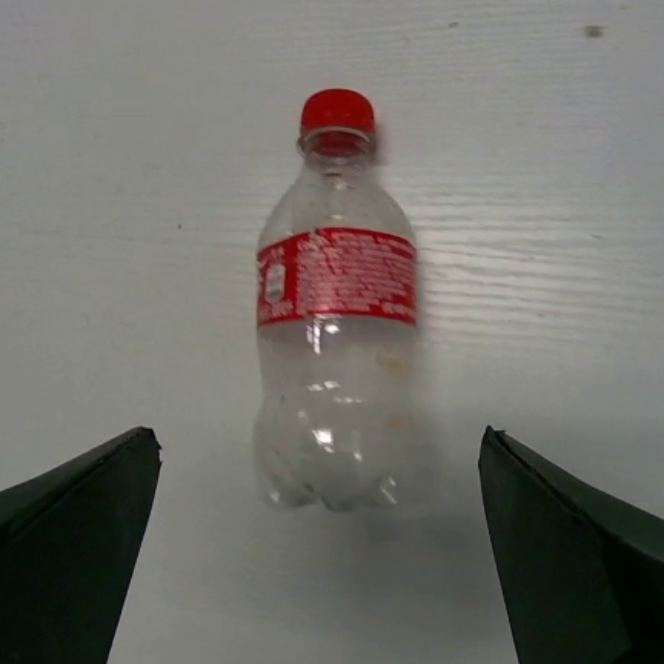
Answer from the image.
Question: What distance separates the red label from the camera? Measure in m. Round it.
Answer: 0.20m

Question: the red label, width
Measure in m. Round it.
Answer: 0.03m

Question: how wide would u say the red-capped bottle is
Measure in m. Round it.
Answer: 0.06m

